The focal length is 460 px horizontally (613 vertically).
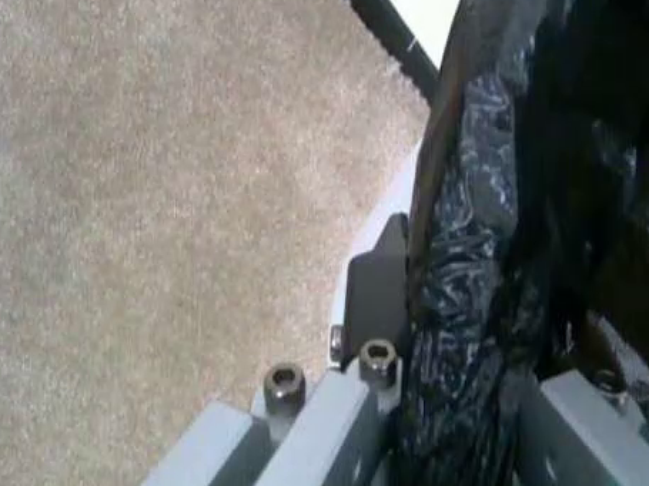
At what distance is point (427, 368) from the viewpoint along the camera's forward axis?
0.273 ft

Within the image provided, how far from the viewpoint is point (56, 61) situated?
430 mm

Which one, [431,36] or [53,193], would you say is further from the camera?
[431,36]

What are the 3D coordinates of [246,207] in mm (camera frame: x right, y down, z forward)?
(-88, -31, 545)

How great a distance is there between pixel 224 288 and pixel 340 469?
1.553 ft

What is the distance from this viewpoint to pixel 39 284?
43.0 cm

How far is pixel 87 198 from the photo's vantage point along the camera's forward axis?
44.9 cm

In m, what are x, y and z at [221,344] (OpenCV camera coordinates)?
(-0.113, 0.085, 0.534)

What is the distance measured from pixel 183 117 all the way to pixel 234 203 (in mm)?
87

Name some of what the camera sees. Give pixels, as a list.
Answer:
- bag (489, 312)

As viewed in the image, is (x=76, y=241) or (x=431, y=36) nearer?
(x=76, y=241)

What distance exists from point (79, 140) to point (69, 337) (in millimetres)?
134

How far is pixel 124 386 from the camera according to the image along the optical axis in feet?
1.555

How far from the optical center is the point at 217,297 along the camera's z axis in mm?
528

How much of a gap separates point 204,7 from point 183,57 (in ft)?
0.162

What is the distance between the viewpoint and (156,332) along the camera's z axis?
0.491 meters

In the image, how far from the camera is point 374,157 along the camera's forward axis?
26.24 inches

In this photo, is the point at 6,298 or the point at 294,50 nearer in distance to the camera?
the point at 6,298
